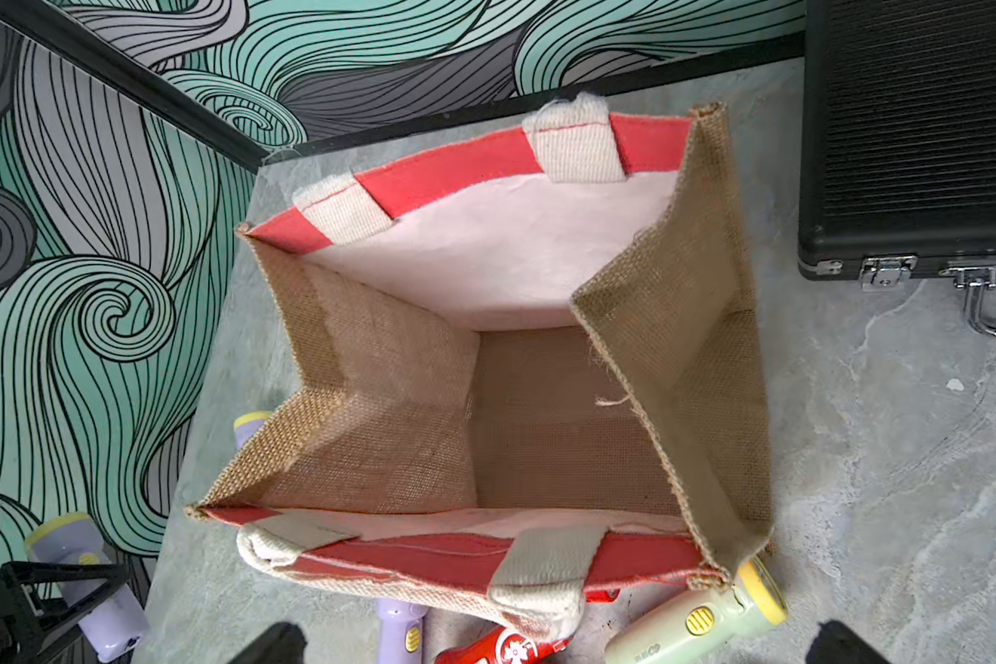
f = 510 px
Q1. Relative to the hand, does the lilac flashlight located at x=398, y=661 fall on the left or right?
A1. left

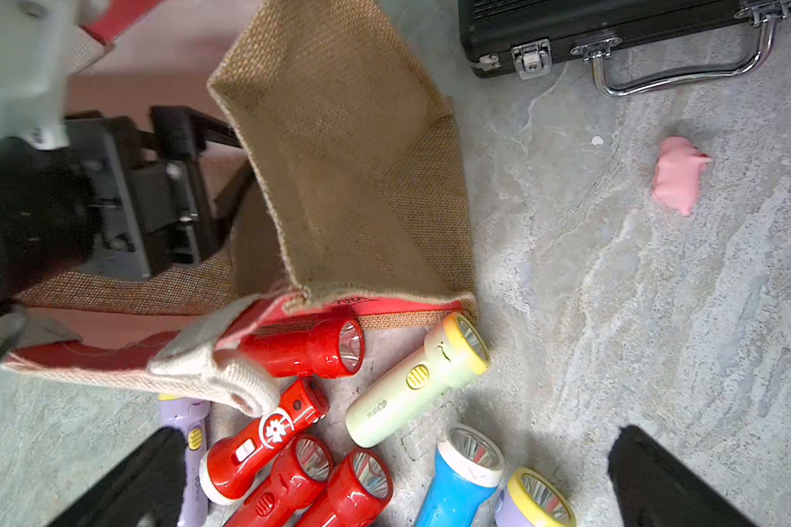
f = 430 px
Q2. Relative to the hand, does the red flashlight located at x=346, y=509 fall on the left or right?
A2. left

